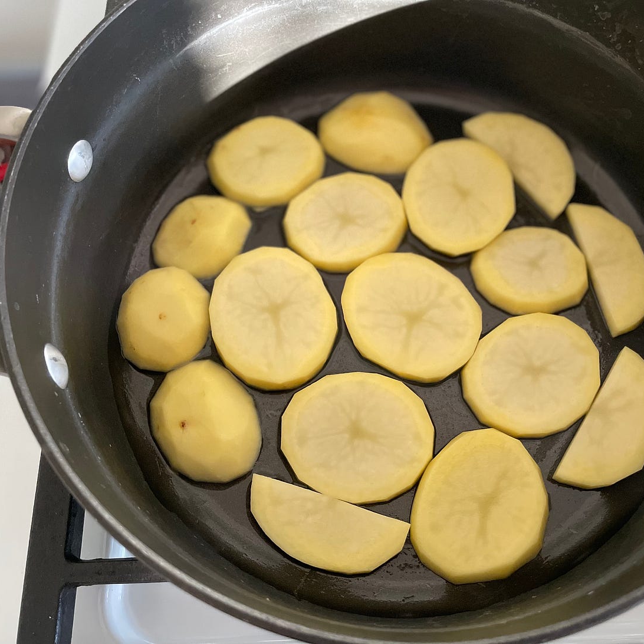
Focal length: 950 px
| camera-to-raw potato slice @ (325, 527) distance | 387 mm |
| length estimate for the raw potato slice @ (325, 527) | 63 mm |
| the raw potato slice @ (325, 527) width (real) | 29 mm |
